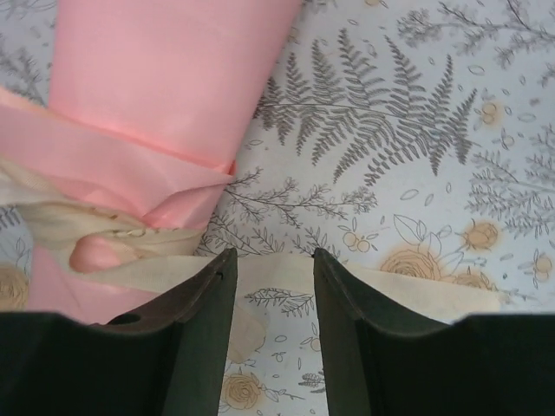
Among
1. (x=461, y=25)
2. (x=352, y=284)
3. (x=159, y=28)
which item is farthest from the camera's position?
(x=461, y=25)

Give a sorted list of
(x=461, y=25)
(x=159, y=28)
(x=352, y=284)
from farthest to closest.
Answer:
1. (x=461, y=25)
2. (x=159, y=28)
3. (x=352, y=284)

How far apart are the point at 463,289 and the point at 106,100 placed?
24.6 cm

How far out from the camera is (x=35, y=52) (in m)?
0.24

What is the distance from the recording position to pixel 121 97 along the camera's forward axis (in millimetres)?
172

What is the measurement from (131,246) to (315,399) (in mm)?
164

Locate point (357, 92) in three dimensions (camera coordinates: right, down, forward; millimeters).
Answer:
(53, -80, 227)

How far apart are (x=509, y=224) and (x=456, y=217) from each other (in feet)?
0.11

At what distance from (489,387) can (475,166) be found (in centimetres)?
22.7

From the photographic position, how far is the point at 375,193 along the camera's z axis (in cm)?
22.9

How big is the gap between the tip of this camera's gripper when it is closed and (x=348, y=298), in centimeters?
6.3

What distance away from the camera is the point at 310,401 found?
238 mm

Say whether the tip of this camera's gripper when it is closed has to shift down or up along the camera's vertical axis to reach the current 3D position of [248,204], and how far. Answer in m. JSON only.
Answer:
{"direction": "up", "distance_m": 0.024}

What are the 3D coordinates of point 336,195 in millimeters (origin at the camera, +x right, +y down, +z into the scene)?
(40, -11, 231)

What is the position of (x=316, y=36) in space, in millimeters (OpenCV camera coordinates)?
(26, -117, 227)

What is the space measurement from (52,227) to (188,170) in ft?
0.24

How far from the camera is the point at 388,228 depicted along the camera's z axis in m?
0.23

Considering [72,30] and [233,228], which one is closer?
[72,30]

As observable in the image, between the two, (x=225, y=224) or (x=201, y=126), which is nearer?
(x=201, y=126)

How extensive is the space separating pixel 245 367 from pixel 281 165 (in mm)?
145

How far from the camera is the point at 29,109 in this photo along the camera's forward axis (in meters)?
0.17

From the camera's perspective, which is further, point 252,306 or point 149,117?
point 252,306

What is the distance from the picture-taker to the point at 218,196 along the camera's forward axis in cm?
19.6

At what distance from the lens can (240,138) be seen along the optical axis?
190 mm

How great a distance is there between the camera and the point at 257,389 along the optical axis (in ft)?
0.79

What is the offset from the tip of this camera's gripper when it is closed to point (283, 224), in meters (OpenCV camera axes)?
(0.005, -0.010, 0.084)

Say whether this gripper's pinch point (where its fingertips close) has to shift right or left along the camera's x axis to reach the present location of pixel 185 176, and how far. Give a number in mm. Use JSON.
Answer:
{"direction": "left", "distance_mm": 47}
